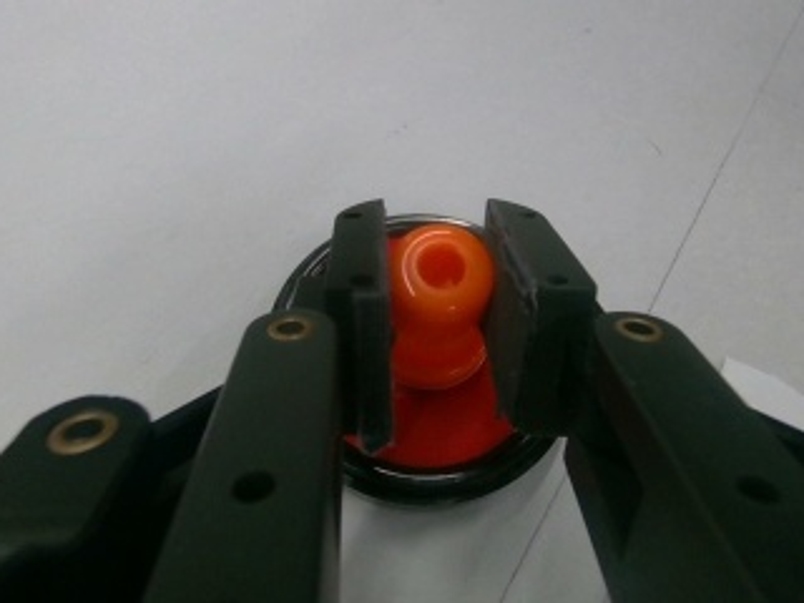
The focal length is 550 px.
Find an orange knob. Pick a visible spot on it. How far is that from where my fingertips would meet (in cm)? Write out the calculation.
Where the fingertips would meet: pixel (421, 277), depth ≈ 10.8 cm
Orange knob: pixel (438, 257), depth ≈ 10.0 cm
Forward = object depth − fingertip depth = 10.0 − 10.8 = -0.8 cm
Right of the fingertips ≈ 0.3 cm
Down from the fingertips ≈ -0.3 cm
Total distance = √(forward² + right² + down²) = √((-0.8)² + 0.3² + (-0.3)²) = 0.9 cm
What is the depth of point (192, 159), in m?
0.158
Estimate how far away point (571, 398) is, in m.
0.082
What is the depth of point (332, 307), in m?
0.078
